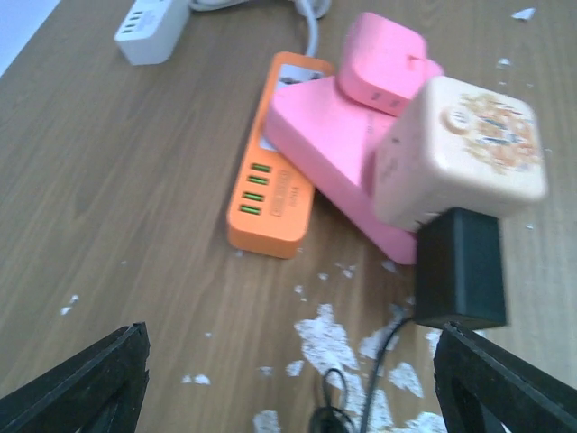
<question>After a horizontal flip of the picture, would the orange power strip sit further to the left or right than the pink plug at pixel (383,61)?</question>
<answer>Right.</answer>
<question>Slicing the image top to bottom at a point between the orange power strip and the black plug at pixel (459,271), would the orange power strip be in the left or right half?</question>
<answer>Left.</answer>
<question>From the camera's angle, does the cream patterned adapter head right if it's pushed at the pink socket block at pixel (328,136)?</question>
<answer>No.</answer>
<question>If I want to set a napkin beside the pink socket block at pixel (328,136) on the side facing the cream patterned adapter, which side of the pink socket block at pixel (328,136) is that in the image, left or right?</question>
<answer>Right.</answer>
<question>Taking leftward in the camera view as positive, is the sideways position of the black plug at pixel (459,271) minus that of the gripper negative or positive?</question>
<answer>Negative.</answer>
